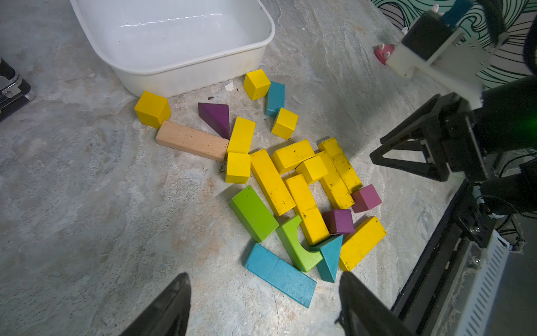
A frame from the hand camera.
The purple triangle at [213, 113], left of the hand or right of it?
left

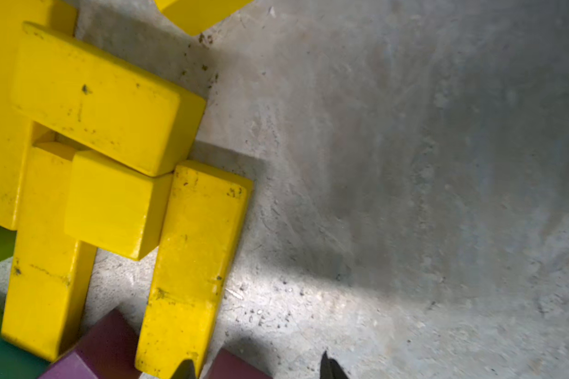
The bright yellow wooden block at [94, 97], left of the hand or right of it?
left

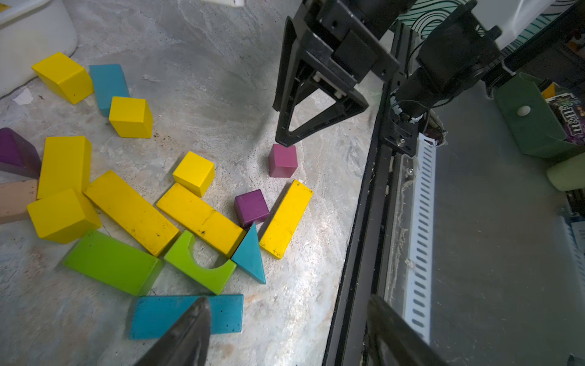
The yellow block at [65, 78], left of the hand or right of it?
left

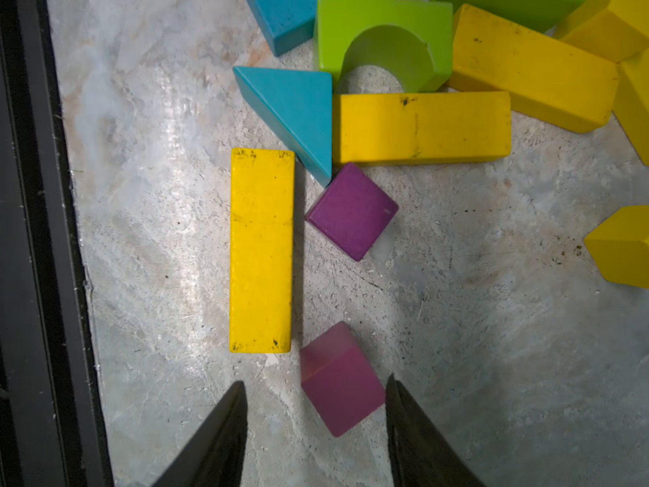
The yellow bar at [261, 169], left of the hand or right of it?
left

